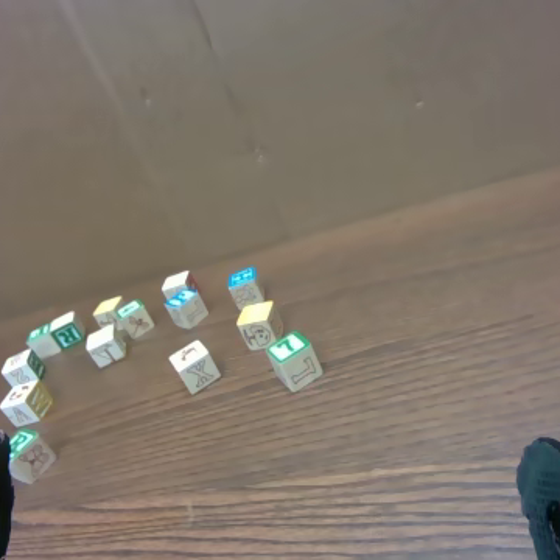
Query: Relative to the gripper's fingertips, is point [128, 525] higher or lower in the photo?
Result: lower
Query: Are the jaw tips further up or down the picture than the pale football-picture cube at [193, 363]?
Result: down
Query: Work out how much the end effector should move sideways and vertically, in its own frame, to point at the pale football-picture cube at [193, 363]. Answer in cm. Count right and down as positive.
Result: -7.6, 17.4
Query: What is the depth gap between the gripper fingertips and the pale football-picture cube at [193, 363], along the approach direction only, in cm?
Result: 29.0
